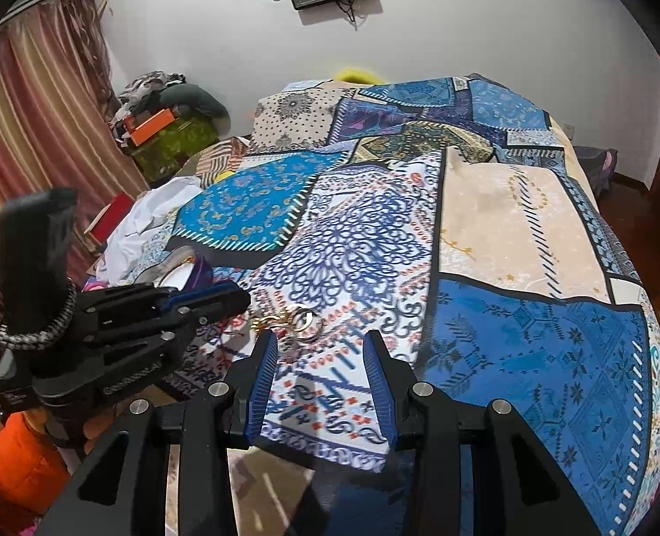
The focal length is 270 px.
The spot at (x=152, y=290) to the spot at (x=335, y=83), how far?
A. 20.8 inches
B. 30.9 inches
B.
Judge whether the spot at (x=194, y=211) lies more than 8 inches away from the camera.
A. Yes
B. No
A.
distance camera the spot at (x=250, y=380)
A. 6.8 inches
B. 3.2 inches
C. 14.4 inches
B.
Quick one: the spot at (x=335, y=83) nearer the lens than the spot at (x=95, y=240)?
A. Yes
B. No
A.
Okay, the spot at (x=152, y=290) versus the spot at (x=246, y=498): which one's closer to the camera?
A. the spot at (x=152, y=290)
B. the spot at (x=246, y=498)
B.
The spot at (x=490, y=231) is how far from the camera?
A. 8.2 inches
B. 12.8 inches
A.
